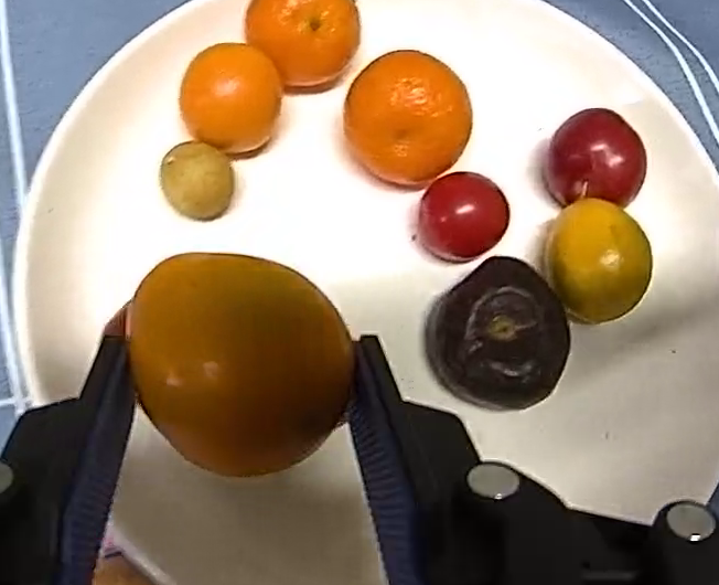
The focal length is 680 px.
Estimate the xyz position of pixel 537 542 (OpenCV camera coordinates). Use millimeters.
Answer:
(22, 30, 75)

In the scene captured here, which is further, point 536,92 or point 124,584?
point 536,92

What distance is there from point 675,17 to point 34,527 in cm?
34.5

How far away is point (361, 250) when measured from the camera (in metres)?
0.238

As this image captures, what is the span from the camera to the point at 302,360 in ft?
0.348

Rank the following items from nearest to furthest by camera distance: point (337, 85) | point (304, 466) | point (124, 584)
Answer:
point (124, 584) → point (304, 466) → point (337, 85)

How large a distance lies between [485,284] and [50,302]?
0.135 meters

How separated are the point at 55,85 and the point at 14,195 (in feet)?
0.186

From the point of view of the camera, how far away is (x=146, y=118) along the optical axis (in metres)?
0.227

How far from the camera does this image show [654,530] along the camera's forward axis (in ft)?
0.255

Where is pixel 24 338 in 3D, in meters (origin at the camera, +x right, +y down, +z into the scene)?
(-0.096, 0.016, 0.180)

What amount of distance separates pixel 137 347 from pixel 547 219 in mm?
183

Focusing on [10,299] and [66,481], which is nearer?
[66,481]

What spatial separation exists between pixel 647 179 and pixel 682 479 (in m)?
0.118

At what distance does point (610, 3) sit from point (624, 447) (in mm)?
208

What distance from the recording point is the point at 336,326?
11.6cm

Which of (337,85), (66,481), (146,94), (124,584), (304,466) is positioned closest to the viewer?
(66,481)

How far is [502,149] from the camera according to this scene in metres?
0.258

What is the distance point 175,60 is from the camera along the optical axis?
23.2 cm

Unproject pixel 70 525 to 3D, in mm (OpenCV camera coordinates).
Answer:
(-33, 29, 73)

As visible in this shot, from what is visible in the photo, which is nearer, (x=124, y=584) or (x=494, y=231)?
(x=124, y=584)

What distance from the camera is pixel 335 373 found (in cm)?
11.1

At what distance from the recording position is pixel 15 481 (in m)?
0.074
